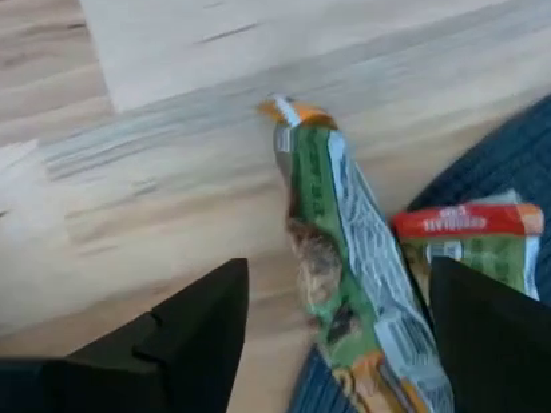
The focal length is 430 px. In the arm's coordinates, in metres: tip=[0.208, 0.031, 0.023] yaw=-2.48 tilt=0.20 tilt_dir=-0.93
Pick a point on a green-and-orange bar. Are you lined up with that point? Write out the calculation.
Green-and-orange bar: pixel (343, 269)
Where the gripper would land: (338, 260)
Error right in the picture: about 0.001 m
Error up in the picture: about -0.002 m
Picture right, in the arm's axes = (cos(yaw), sin(yaw)) = (cos(-2.48), sin(-2.48)) = (-0.789, -0.614)
Picture up, in the arm's axes = (-sin(yaw), cos(yaw)) = (0.614, -0.789)
Move = error right * picture right + error up * picture up = 0.001 * (-0.789, -0.614) + (-0.002) * (0.614, -0.789) = (-0.002, 0.001) m
New position = tip + move = (0.208, 0.031) + (-0.002, 0.001) = (0.206, 0.032) m
Distance to move = sqrt((-0.002)^2 + 0.001^2) = 0.002 m
Lined up (within 0.02 m)? 0.002 < 0.02, so yes
